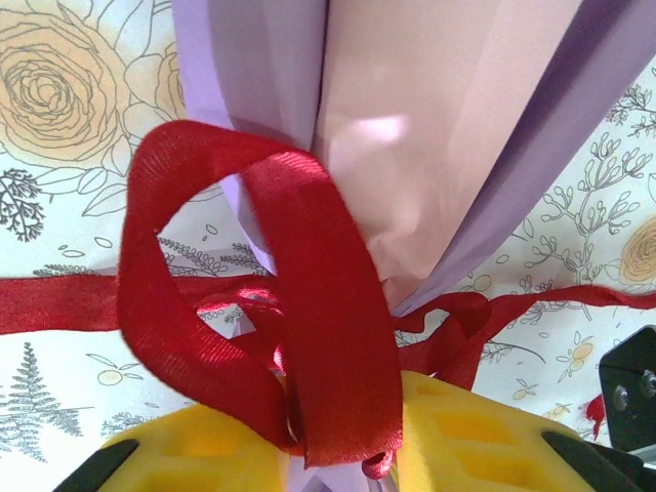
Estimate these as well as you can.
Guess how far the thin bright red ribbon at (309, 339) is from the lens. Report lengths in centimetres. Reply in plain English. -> 7.2cm from the camera.
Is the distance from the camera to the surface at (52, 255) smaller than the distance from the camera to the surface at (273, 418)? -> nope
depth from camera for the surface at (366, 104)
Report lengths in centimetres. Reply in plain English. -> Depth: 7.1cm.
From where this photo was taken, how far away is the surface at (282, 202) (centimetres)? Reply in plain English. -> That's 7.2cm.
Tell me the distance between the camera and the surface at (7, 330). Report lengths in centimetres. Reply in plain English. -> It's 13.4cm away.
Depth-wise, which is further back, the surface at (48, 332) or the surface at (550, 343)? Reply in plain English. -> The surface at (550, 343) is farther.
